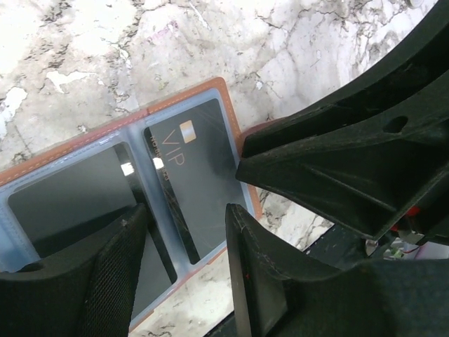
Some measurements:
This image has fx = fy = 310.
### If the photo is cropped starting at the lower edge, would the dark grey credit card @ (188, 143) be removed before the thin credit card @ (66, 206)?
No

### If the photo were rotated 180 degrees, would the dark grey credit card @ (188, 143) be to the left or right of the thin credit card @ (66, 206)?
Left

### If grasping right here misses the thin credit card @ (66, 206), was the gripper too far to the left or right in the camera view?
Right

